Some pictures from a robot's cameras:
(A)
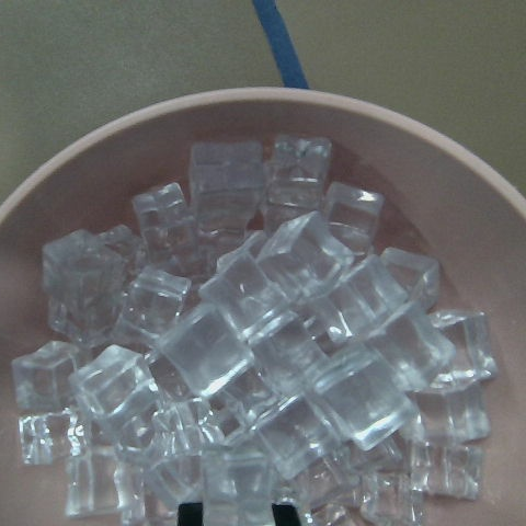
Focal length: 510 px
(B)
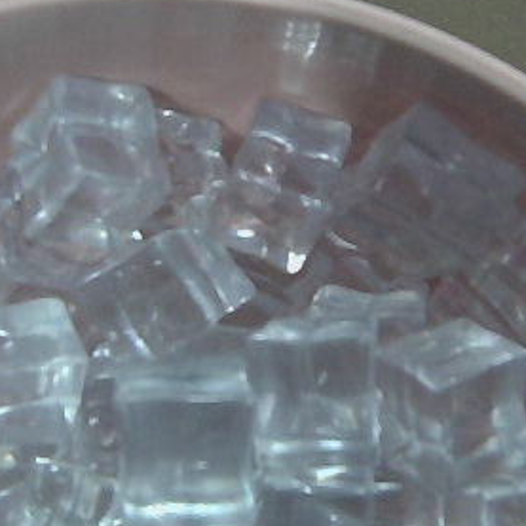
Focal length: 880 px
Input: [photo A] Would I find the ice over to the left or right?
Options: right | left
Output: left
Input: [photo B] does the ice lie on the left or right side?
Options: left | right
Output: right
